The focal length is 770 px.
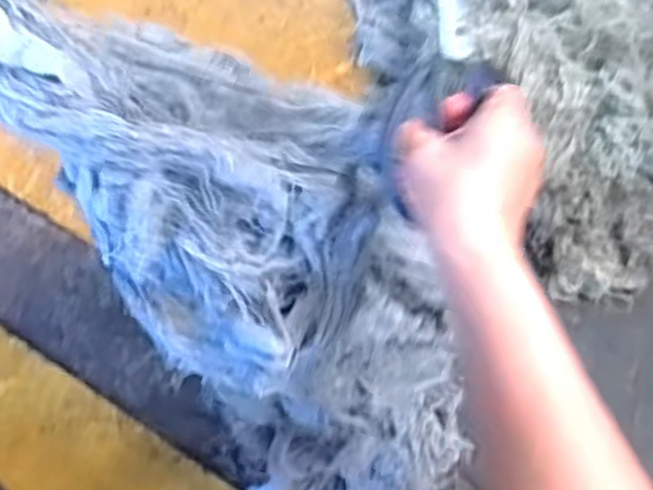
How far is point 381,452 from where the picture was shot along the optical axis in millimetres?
807

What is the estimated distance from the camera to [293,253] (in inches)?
19.83

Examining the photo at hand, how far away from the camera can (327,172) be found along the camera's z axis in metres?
0.488

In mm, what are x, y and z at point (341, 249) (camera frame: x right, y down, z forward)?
(10, 3, 501)

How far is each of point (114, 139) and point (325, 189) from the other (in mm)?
137

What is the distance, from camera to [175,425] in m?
0.904

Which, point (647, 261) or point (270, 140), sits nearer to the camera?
point (270, 140)

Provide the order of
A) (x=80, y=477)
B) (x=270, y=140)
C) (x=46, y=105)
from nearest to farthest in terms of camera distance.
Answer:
(x=46, y=105), (x=270, y=140), (x=80, y=477)

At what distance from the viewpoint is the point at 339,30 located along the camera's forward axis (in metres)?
1.128

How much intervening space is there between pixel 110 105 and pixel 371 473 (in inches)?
20.05

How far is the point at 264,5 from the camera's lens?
1164mm

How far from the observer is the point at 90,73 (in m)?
0.416

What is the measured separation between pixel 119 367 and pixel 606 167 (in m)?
0.632

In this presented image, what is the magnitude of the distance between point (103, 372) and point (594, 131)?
25.78 inches

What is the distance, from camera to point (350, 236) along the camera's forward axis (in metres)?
0.501

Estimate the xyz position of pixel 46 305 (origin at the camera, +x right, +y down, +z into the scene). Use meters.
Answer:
(-0.351, 0.076, 0.967)

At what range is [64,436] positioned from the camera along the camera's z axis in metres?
0.898

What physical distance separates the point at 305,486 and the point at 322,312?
15.88 inches

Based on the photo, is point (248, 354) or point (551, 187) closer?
point (248, 354)

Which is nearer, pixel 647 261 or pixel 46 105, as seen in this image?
pixel 46 105

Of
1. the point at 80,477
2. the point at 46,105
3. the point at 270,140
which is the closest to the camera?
the point at 46,105

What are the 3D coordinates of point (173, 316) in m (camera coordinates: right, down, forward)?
(-0.100, 0.046, 0.506)

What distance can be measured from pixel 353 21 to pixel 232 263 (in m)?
0.748
